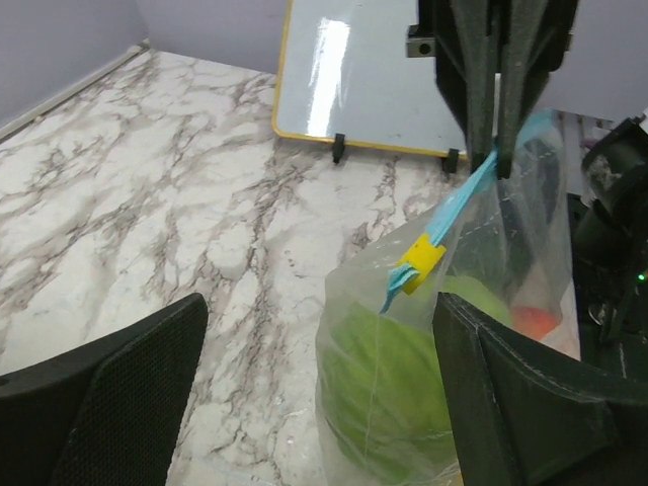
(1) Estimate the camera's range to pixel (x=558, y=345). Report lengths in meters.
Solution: 0.391 m
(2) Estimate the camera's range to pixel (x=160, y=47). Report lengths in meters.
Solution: 0.858 m
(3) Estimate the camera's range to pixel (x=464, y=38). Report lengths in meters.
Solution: 0.169 m
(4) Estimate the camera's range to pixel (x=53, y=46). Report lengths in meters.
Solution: 0.678 m
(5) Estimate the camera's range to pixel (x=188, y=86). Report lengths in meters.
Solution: 0.720 m
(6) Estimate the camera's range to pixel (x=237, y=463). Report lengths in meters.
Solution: 0.326 m
